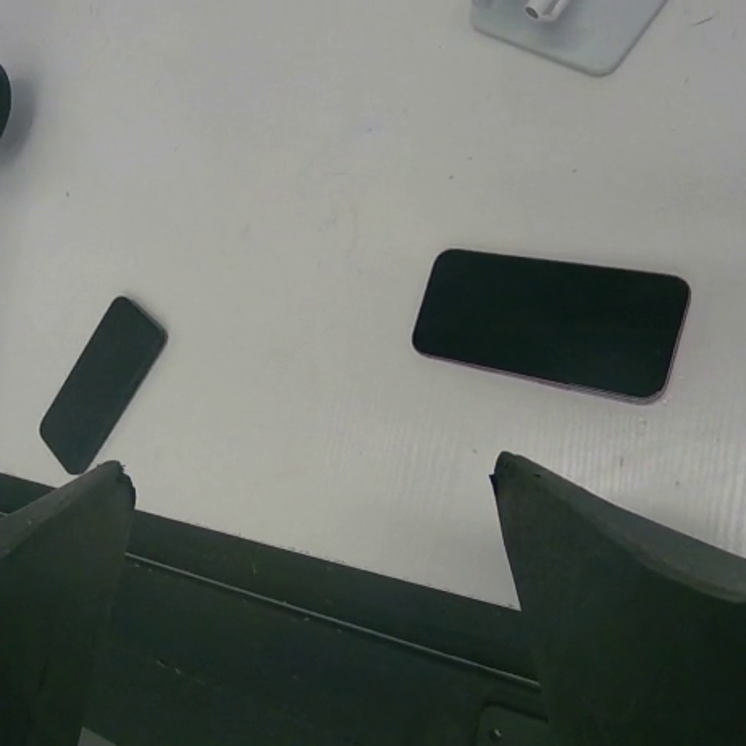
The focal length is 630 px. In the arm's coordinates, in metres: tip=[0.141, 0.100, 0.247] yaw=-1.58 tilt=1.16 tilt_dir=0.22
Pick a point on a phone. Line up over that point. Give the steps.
Phone: pixel (580, 326)
Where the gripper would land: (514, 503)
Error right in the picture ≈ 0.044 m
Error up in the picture ≈ 0.095 m
Picture right, in the arm's axes = (cos(yaw), sin(yaw)) = (cos(-1.58), sin(-1.58)) = (-0.009, -1.000)
Picture up, in the arm's axes = (-sin(yaw), cos(yaw)) = (1.000, -0.009)
Move = error right · picture right + error up · picture up = 0.044 · (-0.009, -1.000) + 0.095 · (1.000, -0.009) = (0.095, -0.045) m
Goal = tip + move = (0.141, 0.100) + (0.095, -0.045) = (0.236, 0.055) m
Distance to move = √(0.095² + (-0.045)²) = 0.105 m
Lined up already (within 0.02 m)? 0.105 ≥ 0.02, so no
